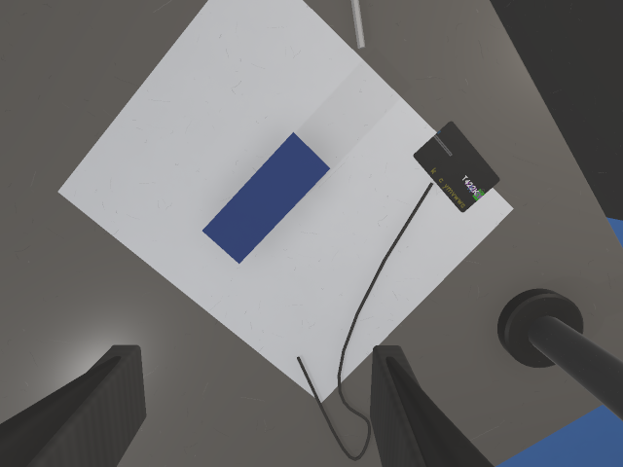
Question: Estimate depth: the block near (266, 197). (Unit: inches) Answer in a sentence.
Answer: It's roughly 14.4 inches from the lens.

Question: Is the gap between the camera and the card near (457, 166) smaller than 30 inches?
Answer: yes

Question: how far away is the surface at (377, 41) from the camera in this shot
(Unit: inches) Answer in a sentence.
Answer: The depth is 15.8 inches.

Question: does the surface at (443, 100) sit closer to the lens than the surface at (437, 386) does
Answer: yes

Question: Is the gap between the camera and the surface at (11, 224) smaller than 10 inches?
Answer: no

Question: dist the card near (457, 166) to the block near (266, 197), in inches? Tell me briefly.
Answer: Straight line: 8.3 inches.

Question: How far off is the surface at (242, 315) from whoever took this picture, in inches? Answer in a sentence.
Answer: It's roughly 17.8 inches from the lens.

Question: depth from camera for the surface at (431, 396)
(Unit: inches) Answer in a sentence.
Answer: Its depth is about 18.8 inches.

